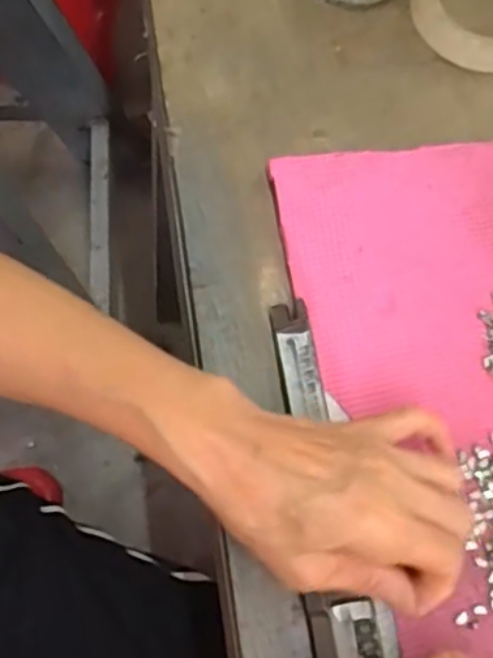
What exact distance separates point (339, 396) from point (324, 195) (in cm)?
12.2

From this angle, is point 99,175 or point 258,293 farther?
point 99,175

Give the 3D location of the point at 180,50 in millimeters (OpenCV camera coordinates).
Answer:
(-43, -182, 466)

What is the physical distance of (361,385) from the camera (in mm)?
412

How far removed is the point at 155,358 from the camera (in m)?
0.347

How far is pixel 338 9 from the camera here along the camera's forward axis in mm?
488

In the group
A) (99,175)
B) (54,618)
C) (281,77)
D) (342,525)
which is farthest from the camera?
(99,175)

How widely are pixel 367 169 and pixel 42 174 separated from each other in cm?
86.1

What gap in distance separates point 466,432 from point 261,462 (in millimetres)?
143

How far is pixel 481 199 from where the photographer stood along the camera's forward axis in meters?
0.452

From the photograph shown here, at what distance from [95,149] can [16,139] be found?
22.0 cm

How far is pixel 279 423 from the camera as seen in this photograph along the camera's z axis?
1.130ft

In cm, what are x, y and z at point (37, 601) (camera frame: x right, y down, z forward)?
(-15.4, 19.8, 54.0)

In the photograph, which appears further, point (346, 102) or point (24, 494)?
point (24, 494)

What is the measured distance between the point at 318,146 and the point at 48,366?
0.227 metres

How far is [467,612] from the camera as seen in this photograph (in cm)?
38.4

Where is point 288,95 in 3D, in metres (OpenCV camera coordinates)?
(0.027, -0.152, 0.470)

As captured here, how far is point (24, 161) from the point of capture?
1176 mm

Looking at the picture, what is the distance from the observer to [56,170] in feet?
3.893

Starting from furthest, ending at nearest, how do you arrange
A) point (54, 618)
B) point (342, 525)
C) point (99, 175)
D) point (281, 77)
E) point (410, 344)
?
point (99, 175), point (54, 618), point (281, 77), point (410, 344), point (342, 525)

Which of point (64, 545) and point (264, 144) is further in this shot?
point (64, 545)

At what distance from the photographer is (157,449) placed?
335 millimetres
